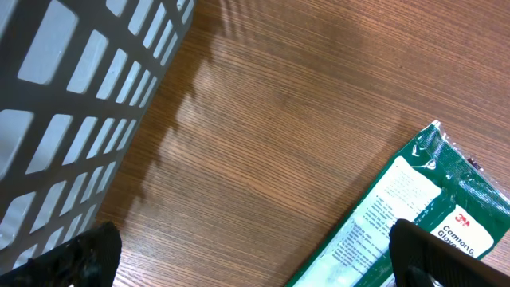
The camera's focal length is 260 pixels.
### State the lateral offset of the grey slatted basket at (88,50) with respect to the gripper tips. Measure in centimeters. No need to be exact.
Just about 7 cm left.

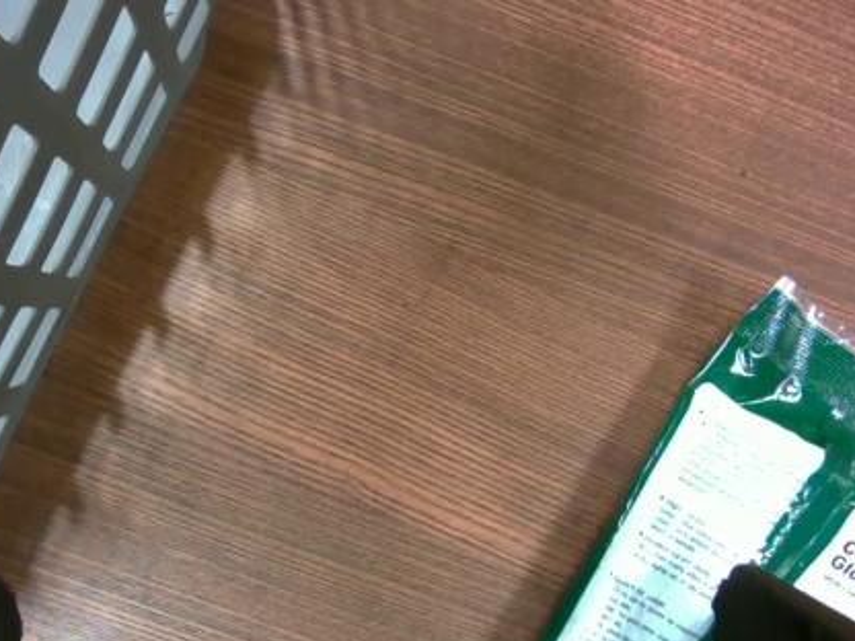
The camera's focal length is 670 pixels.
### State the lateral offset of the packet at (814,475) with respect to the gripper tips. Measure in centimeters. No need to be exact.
Just about 17 cm right.

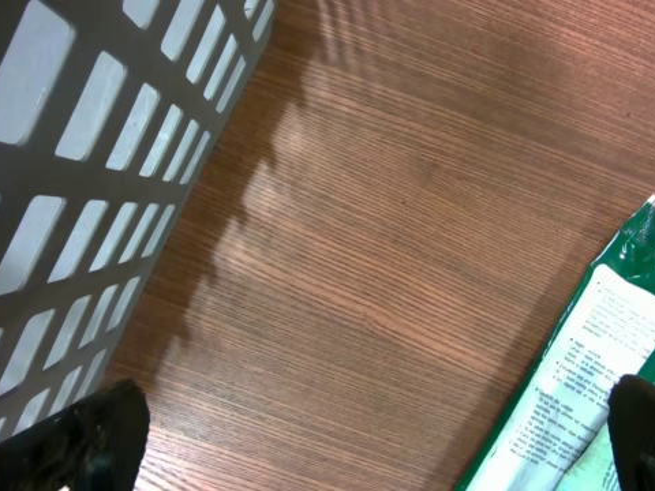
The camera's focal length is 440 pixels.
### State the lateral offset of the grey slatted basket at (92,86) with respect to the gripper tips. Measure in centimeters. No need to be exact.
Just about 7 cm left.

